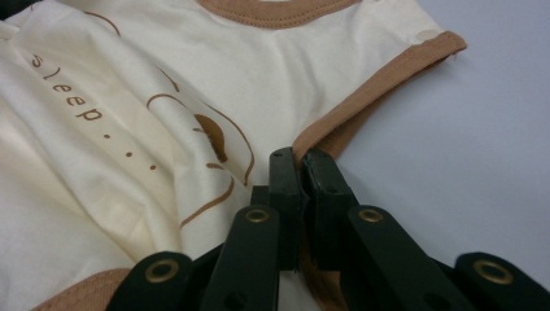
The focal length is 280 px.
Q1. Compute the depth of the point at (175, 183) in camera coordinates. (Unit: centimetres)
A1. 10

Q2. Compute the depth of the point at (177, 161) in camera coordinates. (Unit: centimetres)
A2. 11

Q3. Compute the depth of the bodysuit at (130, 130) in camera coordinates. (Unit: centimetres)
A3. 13

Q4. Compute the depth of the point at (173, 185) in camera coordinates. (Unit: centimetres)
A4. 11

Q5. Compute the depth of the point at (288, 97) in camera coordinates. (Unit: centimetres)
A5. 13

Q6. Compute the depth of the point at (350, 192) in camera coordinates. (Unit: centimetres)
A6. 7

